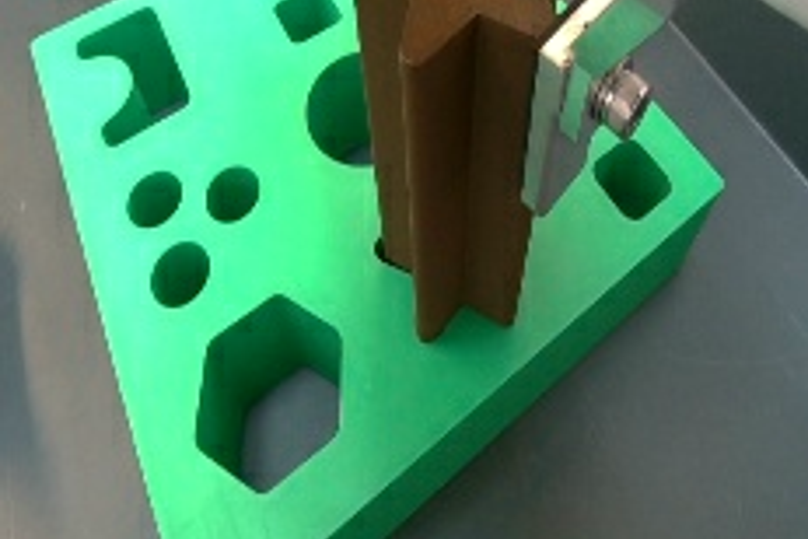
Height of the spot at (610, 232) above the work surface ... 48 millimeters
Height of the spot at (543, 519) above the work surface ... 0 millimeters
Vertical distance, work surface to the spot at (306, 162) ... 50 millimeters
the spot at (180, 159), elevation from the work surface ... 51 millimeters
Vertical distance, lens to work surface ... 229 millimeters
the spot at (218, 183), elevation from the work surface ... 47 millimeters
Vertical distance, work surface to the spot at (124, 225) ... 50 millimeters
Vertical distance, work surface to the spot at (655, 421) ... 0 millimeters
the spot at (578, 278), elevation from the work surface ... 49 millimeters
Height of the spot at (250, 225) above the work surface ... 50 millimeters
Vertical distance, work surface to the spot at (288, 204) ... 50 millimeters
